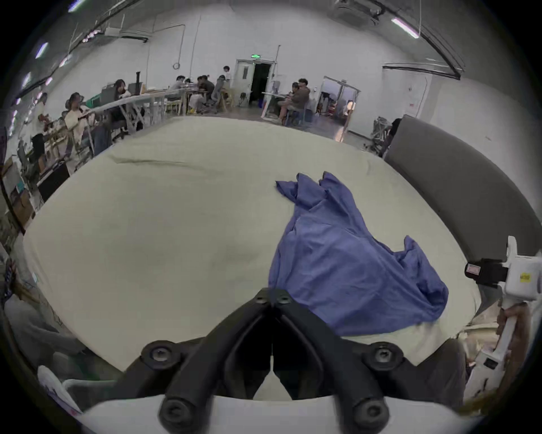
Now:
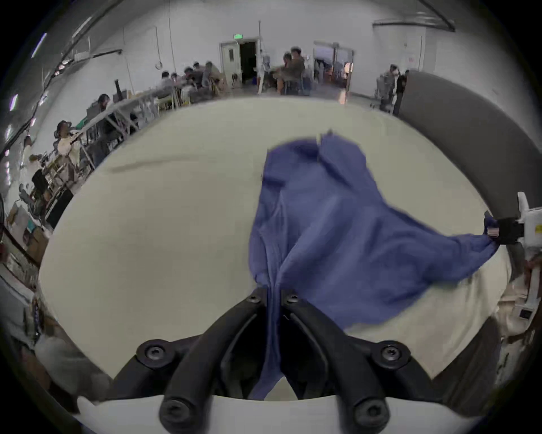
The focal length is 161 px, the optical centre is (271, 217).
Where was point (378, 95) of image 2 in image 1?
[373, 136]
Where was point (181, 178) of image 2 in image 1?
[183, 183]
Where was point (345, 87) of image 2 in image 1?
[344, 124]
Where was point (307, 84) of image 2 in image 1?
[309, 116]
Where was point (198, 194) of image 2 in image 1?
[197, 199]
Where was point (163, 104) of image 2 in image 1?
[170, 106]
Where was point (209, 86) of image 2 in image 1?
[218, 99]
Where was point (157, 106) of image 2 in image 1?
[165, 107]
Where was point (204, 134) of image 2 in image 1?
[207, 147]
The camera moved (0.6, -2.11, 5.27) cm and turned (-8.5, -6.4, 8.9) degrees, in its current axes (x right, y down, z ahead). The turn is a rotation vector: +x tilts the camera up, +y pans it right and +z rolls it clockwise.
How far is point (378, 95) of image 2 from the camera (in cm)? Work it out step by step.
Match in image 1: (373, 136)
Lens distortion: too large to triangulate
Depth by eye ≈ 306.5 cm
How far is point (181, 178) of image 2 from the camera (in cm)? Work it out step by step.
Match in image 1: (183, 183)
Lens distortion: too large to triangulate
Depth by eye ≈ 32.1 cm
